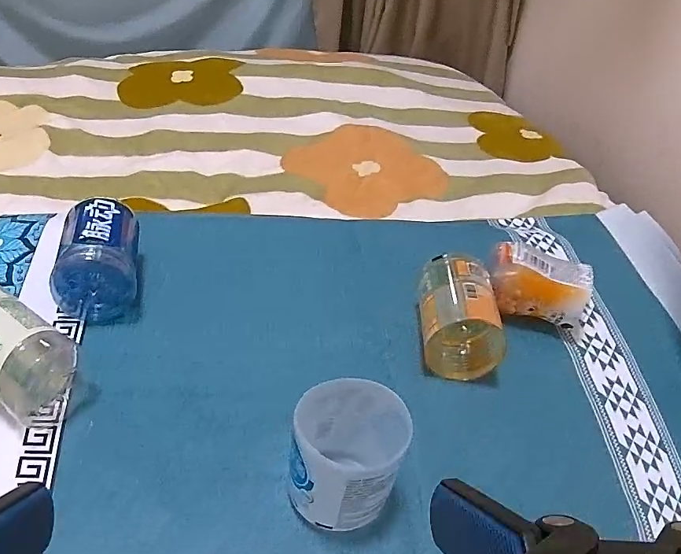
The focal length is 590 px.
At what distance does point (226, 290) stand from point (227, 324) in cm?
3.9

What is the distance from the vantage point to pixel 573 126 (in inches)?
52.87

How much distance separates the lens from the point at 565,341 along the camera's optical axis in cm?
48.0

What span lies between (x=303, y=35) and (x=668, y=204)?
114.3 cm

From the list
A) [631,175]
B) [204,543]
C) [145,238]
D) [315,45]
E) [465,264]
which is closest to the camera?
[204,543]

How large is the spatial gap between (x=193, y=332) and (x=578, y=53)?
49.27 inches

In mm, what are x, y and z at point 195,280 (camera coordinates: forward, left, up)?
(473, 119, -2)

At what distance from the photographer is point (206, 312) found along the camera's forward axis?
44.7cm

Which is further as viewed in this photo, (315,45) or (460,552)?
(315,45)

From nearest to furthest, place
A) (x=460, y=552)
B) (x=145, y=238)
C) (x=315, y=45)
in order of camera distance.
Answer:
(x=460, y=552)
(x=145, y=238)
(x=315, y=45)

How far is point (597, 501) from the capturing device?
1.190 ft

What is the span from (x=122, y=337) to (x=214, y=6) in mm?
1427

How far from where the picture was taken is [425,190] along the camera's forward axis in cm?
98.6

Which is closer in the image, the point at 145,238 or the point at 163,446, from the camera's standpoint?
the point at 163,446

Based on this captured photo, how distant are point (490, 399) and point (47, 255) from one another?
389 mm

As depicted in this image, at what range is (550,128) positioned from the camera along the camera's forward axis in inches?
56.78

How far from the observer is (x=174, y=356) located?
40.9 cm

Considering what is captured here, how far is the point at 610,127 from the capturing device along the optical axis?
1.212m

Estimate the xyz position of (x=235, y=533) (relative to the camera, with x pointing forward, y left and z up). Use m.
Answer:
(0.313, 0.058, -0.148)

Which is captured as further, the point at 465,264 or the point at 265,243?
the point at 265,243

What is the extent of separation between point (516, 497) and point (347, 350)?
164mm

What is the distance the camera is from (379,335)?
0.453m

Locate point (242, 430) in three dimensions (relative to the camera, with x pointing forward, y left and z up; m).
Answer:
(0.370, 0.063, -0.100)
